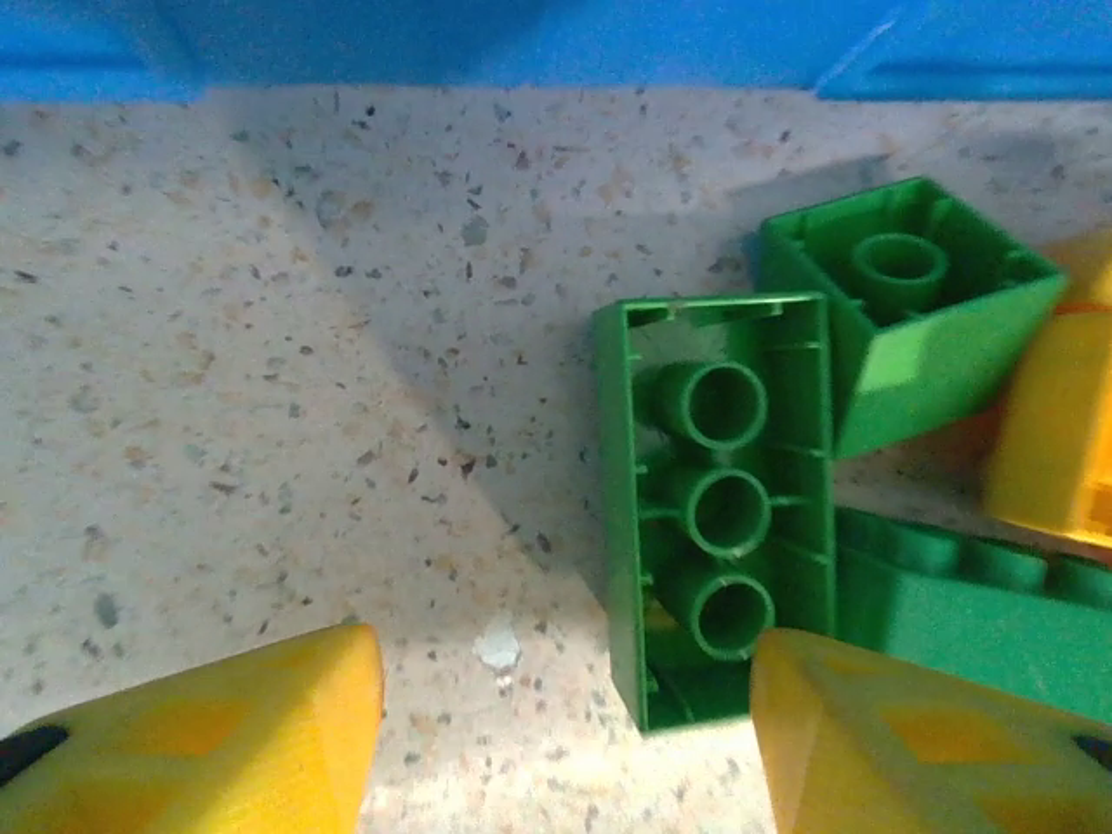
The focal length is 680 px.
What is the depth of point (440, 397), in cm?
11.4
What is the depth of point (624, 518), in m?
0.103
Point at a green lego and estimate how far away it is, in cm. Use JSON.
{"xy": [935, 320], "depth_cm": 9.3}
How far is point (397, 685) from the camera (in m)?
0.116
